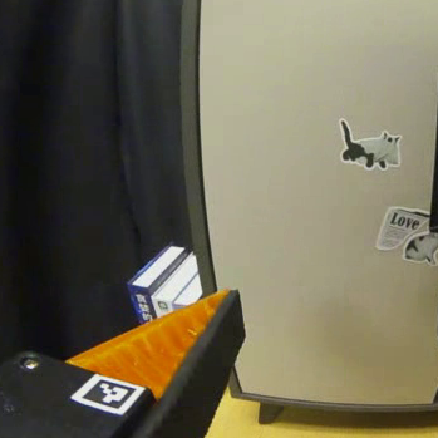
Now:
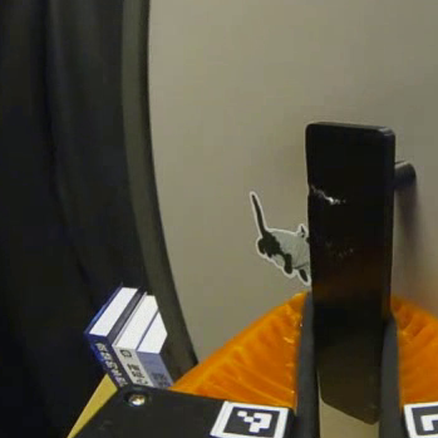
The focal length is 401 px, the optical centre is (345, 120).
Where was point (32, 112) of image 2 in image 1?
[101, 84]
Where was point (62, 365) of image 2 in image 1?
[97, 314]
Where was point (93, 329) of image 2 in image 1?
[136, 281]
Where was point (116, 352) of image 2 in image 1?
[153, 303]
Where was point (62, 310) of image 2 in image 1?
[109, 264]
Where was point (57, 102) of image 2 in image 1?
[125, 76]
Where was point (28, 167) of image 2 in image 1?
[94, 134]
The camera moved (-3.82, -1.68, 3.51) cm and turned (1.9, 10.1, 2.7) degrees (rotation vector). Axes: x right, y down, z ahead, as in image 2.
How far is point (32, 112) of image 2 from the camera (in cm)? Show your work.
Same point in image 1: (101, 84)
Lens distortion: too large to triangulate
Depth ≈ 59.3 cm
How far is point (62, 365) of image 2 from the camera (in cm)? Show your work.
Same point in image 1: (97, 314)
Lens distortion: too large to triangulate
Depth ≈ 50.3 cm
